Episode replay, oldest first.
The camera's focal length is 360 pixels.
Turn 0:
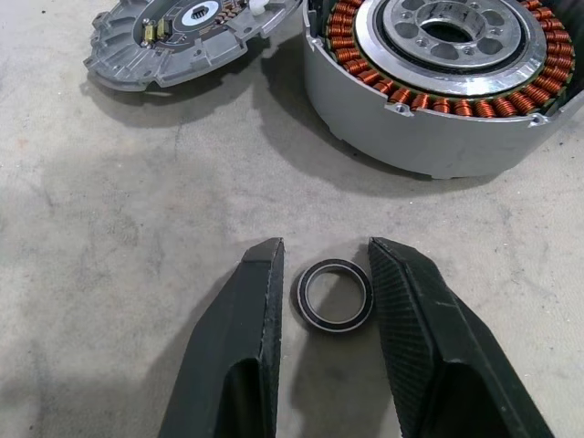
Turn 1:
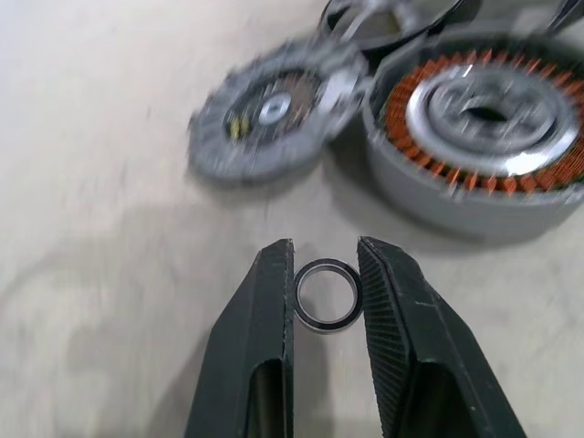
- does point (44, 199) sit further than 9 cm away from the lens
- Yes
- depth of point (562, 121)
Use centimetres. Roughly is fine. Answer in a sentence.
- The camera depth at point (562, 121) is 13 cm.
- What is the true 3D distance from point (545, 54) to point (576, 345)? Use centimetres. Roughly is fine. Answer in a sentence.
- Point (545, 54) and point (576, 345) are 11 cm apart.
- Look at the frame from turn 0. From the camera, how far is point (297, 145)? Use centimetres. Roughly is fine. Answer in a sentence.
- Judging by eye, point (297, 145) is 12 cm from the camera.
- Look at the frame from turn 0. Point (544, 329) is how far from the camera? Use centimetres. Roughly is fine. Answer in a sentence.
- The distance from the camera to point (544, 329) comes out to 9 cm.
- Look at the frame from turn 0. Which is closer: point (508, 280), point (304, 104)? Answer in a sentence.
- Of point (508, 280) and point (304, 104), the lower depth value goes to point (508, 280).
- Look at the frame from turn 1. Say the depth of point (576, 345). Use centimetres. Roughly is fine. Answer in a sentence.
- Point (576, 345) has a depth from the camera of 11 cm.
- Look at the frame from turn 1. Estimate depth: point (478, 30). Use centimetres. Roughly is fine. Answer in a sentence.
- The distance between the lens and point (478, 30) is 15 cm.
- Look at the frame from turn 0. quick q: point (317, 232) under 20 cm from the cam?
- Yes
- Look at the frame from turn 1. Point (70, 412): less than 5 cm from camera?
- No
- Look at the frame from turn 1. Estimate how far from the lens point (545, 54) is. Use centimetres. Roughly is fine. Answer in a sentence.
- The camera sees point (545, 54) at a depth of 14 cm.
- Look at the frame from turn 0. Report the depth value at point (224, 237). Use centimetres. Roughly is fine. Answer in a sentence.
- The picture puts point (224, 237) at a depth of 11 cm.
